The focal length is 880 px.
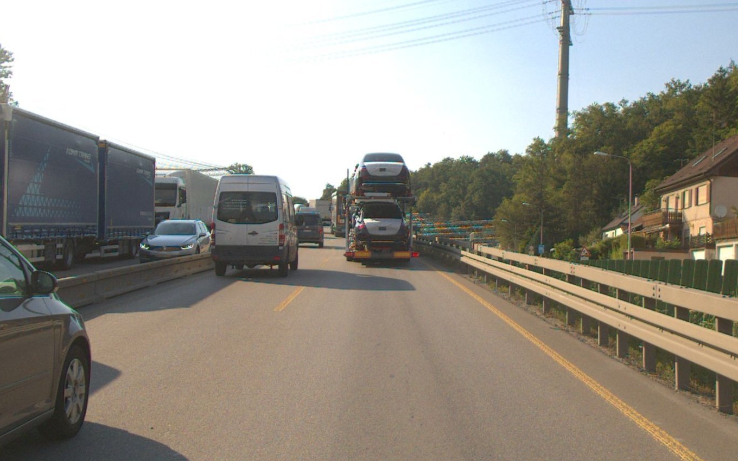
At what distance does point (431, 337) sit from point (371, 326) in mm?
1360

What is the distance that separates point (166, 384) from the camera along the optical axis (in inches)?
326

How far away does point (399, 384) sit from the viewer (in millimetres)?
8212

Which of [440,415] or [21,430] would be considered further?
[440,415]

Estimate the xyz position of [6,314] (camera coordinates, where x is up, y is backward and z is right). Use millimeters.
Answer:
(-464, -5131, -2087)

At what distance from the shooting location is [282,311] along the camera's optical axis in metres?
14.6

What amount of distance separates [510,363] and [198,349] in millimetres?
3664

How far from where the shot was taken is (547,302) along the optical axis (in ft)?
49.9

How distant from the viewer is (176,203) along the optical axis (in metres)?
43.6

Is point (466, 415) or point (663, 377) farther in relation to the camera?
point (663, 377)

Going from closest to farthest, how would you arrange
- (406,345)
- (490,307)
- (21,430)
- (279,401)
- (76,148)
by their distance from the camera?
(21,430) → (279,401) → (406,345) → (490,307) → (76,148)

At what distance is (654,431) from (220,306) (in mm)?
10320

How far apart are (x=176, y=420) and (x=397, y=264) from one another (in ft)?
74.8

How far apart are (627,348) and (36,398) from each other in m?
6.99

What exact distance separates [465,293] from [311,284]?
159 inches

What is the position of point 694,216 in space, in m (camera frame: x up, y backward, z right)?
(0.95, -61.17, 22.96)

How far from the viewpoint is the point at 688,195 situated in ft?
203

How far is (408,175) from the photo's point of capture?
28929 millimetres

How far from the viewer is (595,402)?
7.40 meters

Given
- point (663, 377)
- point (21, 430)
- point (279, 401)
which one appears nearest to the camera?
point (21, 430)

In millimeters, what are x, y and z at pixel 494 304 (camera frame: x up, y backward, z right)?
(-1298, -16127, 2304)

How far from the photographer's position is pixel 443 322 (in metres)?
13.2

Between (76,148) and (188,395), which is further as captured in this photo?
(76,148)
